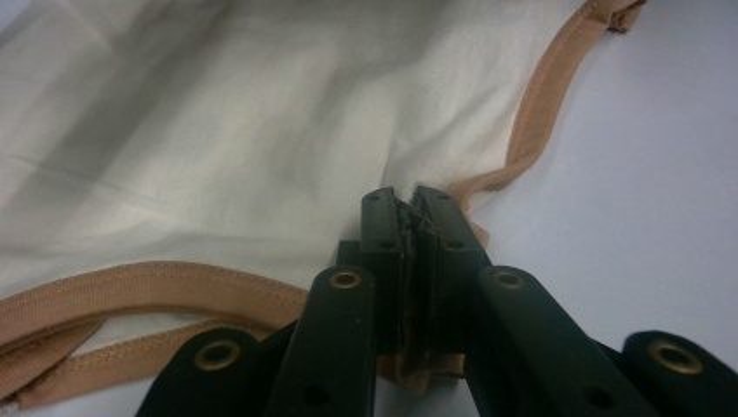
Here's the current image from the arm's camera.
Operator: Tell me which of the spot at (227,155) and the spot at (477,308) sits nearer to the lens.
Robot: the spot at (477,308)
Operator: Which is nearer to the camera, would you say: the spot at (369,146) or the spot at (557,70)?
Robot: the spot at (369,146)
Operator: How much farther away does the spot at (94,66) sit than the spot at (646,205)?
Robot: roughly 4.2 centimetres
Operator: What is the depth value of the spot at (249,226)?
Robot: roughly 9.7 centimetres
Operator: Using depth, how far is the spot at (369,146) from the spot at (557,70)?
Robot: roughly 7.7 centimetres
